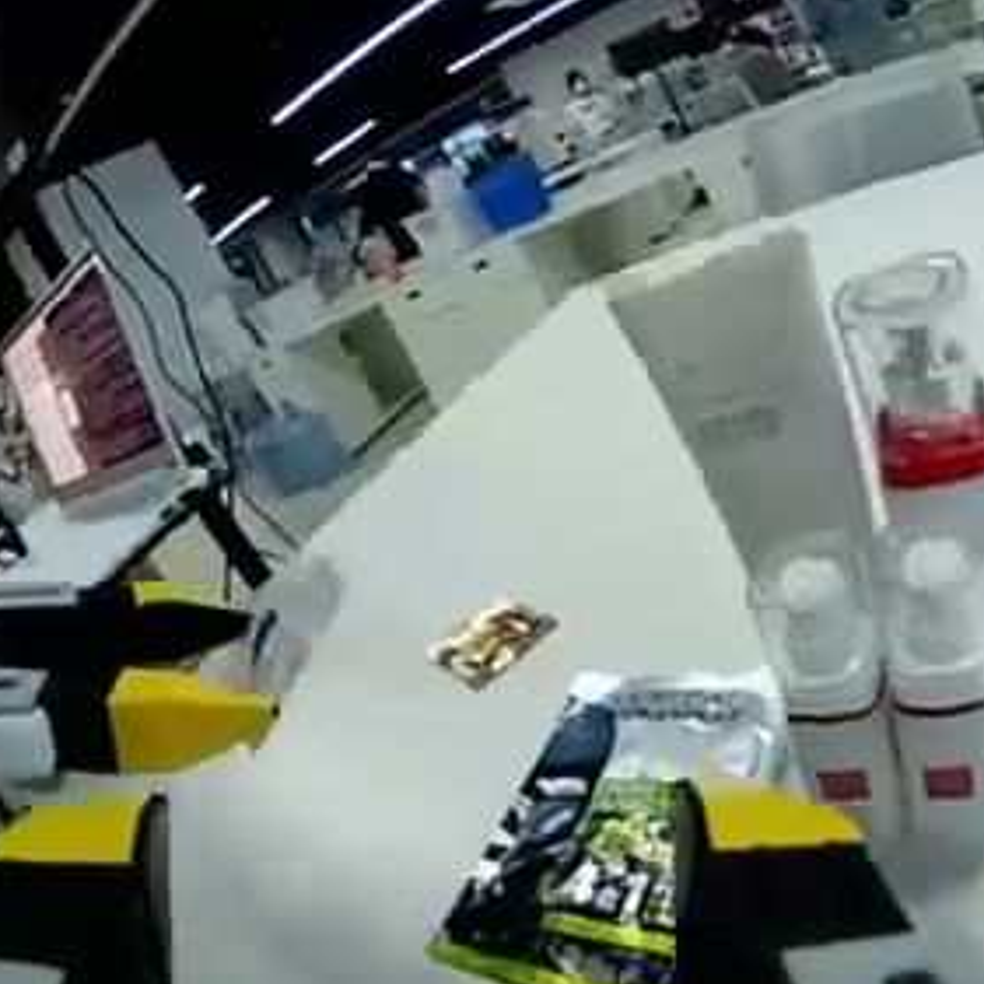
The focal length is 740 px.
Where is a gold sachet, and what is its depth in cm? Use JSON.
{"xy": [495, 646], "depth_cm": 42.9}
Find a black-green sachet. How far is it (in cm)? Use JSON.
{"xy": [618, 838], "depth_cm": 25.1}
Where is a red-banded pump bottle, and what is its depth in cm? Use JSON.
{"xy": [922, 428], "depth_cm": 15.6}
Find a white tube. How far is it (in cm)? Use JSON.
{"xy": [740, 383], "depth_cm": 18.8}
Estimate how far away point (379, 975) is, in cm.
24.7
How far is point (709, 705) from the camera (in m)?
0.290
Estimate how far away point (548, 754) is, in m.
0.318
